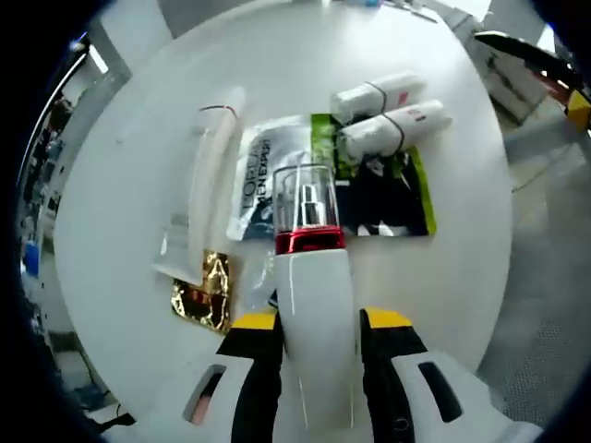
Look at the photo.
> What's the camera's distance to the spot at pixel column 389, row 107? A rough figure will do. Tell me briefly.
15 centimetres, roughly.
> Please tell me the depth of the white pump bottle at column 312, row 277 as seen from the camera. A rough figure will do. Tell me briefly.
Roughly 9 centimetres.
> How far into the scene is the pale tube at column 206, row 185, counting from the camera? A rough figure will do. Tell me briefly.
Approximately 14 centimetres.
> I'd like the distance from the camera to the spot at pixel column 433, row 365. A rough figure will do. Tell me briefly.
That's 5 centimetres.
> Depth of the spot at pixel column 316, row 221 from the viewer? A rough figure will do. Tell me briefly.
It's about 10 centimetres away.
